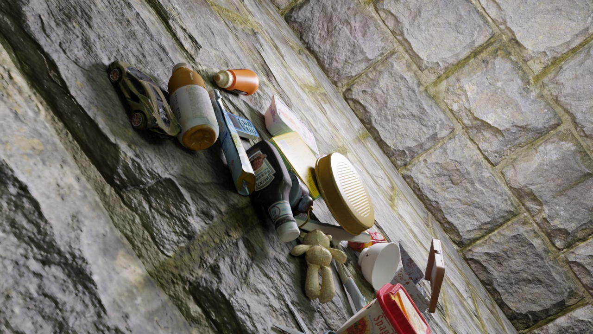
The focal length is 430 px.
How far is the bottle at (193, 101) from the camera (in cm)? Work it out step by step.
Endpoints: (182, 63), (202, 150)
Real size ≈ 15.3 cm
Apparent size = √((202 - 182)² + (150 - 63)²) = 89 px
Depth = focal length · real size / apparent size = 430 · 15.3 / 89 = 73.9 cm
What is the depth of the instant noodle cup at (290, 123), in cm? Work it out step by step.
Endpoints: (269, 106), (319, 156)
Real size ≈ 19.1 cm
Apparent size = √((319 - 269)² + (156 - 106)²) = 71 px
Depth = focal length · real size / apparent size = 430 · 19.1 / 71 = 115.7 cm
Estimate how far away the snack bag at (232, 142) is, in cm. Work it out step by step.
Endpoints: (212, 89), (249, 194)
Real size ≈ 19.9 cm
Apparent size = √((249 - 212)² + (194 - 89)²) = 111 px
Depth = focal length · real size / apparent size = 430 · 19.9 / 111 = 77.1 cm
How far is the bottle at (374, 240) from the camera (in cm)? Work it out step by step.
Endpoints: (349, 246), (382, 234)
Real size ≈ 9.2 cm
Apparent size = √((382 - 349)² + (246 - 234)²) = 35 px
Depth = focal length · real size / apparent size = 430 · 9.2 / 35 = 113.0 cm
